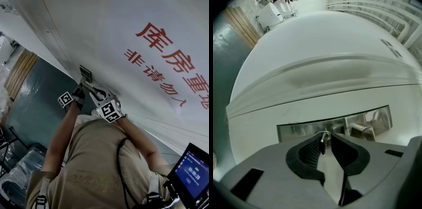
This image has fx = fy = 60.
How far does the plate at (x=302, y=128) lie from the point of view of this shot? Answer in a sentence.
In camera coordinates, the plate at (x=302, y=128) has a depth of 13.8 cm.
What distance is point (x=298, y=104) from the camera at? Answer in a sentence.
From the viewpoint of this photo, point (x=298, y=104) is 15.3 cm away.
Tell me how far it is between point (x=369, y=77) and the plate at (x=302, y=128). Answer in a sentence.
distance from point (x=369, y=77) to the plate at (x=302, y=128) is roughly 22.5 cm
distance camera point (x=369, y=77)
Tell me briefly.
Along the camera's viewing axis, point (x=369, y=77) is 12.9 cm out.
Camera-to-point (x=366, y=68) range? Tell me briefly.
Along the camera's viewing axis, point (x=366, y=68) is 12.7 cm out.
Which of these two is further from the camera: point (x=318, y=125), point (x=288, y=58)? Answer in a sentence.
When point (x=318, y=125) and point (x=288, y=58) are compared by camera distance, the farther is point (x=288, y=58).
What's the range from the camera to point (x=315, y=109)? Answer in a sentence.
In this image, the depth of point (x=315, y=109) is roughly 14.5 cm.
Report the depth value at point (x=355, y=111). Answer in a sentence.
From the look of it, point (x=355, y=111) is 12.6 cm from the camera.
